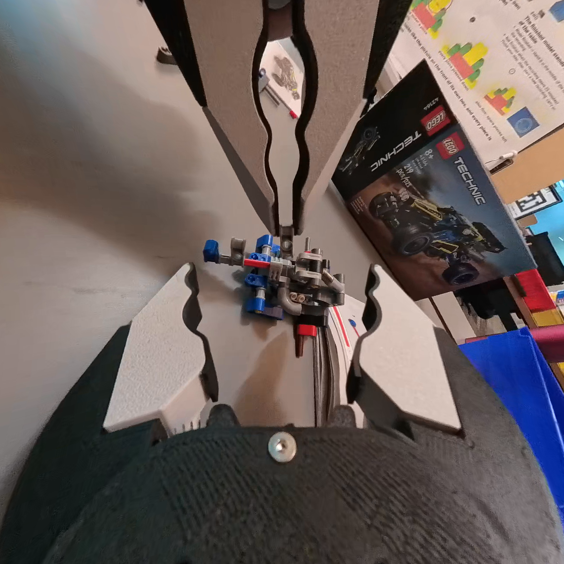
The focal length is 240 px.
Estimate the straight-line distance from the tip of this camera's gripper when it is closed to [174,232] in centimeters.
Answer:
7.2

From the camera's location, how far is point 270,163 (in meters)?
0.252

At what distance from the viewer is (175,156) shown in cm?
17.5

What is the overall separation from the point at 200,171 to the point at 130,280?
0.105 metres

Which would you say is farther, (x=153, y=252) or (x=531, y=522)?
(x=153, y=252)

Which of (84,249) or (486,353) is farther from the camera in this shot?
(486,353)

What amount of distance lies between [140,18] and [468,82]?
396mm

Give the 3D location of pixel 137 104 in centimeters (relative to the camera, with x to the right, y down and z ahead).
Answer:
(-10.3, -12.7, 16.9)

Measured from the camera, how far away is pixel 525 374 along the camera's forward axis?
0.292 m

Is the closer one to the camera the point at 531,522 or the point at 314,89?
the point at 531,522

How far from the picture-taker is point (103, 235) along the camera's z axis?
0.414 feet

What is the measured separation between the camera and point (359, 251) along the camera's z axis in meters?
0.318

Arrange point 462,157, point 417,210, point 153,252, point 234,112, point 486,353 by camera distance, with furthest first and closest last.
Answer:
point 486,353, point 417,210, point 462,157, point 153,252, point 234,112

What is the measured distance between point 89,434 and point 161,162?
0.166 meters

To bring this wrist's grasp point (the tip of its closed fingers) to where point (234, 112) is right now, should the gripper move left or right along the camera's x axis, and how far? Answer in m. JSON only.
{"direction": "left", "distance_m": 0.018}

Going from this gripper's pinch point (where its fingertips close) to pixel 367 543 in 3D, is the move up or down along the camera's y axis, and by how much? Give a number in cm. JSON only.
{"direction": "down", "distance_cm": 5.7}

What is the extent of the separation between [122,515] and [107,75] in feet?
0.772

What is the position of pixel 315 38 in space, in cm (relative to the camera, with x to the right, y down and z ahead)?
(1.1, -8.3, 8.1)

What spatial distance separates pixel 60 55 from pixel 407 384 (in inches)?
9.85

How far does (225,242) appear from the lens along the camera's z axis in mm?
177

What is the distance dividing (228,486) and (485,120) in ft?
1.559

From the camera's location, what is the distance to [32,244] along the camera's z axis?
10.7 cm

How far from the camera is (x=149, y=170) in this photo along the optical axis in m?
0.157

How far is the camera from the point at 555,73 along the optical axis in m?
0.299

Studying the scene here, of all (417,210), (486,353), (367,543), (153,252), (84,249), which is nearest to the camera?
(367,543)

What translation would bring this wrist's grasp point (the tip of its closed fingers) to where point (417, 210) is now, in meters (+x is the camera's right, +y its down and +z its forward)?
(0.169, -0.075, 0.144)

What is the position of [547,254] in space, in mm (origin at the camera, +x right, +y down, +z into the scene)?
(2225, -227, 1980)
